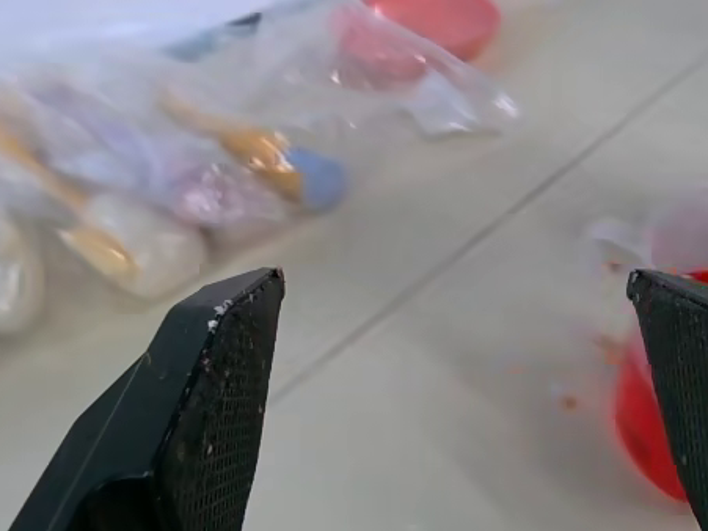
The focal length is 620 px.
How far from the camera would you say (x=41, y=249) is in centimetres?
37.9

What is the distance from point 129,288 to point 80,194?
0.07 meters

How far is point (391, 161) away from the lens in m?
0.45

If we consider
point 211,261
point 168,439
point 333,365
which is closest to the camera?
point 168,439

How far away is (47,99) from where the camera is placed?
44.5 cm

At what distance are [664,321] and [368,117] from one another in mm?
382

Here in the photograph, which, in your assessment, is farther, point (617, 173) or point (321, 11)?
point (321, 11)

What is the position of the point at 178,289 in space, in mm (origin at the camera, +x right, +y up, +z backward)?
(-106, -14, -382)

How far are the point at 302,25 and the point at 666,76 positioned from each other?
0.30m

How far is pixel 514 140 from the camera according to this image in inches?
17.48

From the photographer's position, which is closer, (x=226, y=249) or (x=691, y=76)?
(x=226, y=249)

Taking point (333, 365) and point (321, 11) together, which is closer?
point (333, 365)

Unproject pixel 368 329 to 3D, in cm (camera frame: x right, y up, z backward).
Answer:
(0.8, -3.5, -34.5)

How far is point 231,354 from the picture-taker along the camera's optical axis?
7.8cm

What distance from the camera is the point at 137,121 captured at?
0.43 metres

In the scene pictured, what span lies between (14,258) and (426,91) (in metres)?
0.29

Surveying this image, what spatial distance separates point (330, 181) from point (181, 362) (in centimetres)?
34.6

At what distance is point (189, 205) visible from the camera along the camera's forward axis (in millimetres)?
372

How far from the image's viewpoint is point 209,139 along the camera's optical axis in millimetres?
422

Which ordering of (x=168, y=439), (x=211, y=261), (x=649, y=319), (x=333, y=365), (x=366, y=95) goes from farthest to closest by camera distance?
(x=366, y=95), (x=211, y=261), (x=333, y=365), (x=649, y=319), (x=168, y=439)

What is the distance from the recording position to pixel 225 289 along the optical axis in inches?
3.43

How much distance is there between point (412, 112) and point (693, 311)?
39.2cm

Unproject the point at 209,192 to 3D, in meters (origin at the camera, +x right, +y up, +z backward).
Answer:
(-0.087, 0.045, -0.380)
